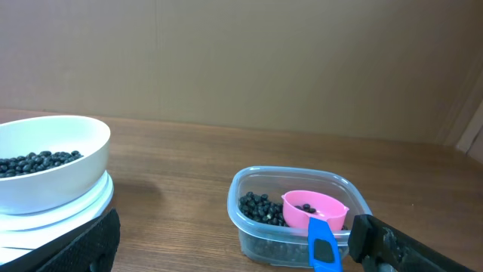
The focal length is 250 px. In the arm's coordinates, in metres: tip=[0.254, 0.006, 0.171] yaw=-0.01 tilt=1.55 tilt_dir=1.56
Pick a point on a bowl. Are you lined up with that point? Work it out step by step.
Bowl: pixel (35, 192)
Where the gripper would land if lowered straight down: below the picture
Gap right in the picture ≈ -0.204 m
Gap up in the picture ≈ 0.131 m
Picture right, in the arm's axes = (cos(yaw), sin(yaw)) = (cos(-0.01), sin(-0.01)) = (1.000, -0.010)
Picture up, in the arm's axes = (-sin(yaw), cos(yaw)) = (0.010, 1.000)
Move = gap right × picture right + gap up × picture up = -0.204 × (1.000, -0.010) + 0.131 × (0.010, 1.000) = (-0.203, 0.133) m
New position = tip + move = (0.254, 0.006) + (-0.203, 0.133) = (0.051, 0.139) m
Distance to move = √((-0.203)² + 0.133²) = 0.243 m
Lined up (within 0.02 m)? 0.243 ≥ 0.02, so no
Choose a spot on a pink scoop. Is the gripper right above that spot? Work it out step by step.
Pink scoop: pixel (311, 197)
Where the gripper would land if lowered straight down: below the picture
Gap right in the picture ≈ 0.106 m
Gap up in the picture ≈ 0.188 m
Picture right, in the arm's axes = (cos(yaw), sin(yaw)) = (cos(-0.01), sin(-0.01)) = (1.000, -0.010)
Picture up, in the arm's axes = (-sin(yaw), cos(yaw)) = (0.010, 1.000)
Move = gap right × picture right + gap up × picture up = 0.106 × (1.000, -0.010) + 0.188 × (0.010, 1.000) = (0.108, 0.187) m
New position = tip + move = (0.254, 0.006) + (0.108, 0.187) = (0.362, 0.193) m
Distance to move = √(0.108² + 0.187²) = 0.216 m
Lined up (within 0.02 m)? 0.216 ≥ 0.02, so no
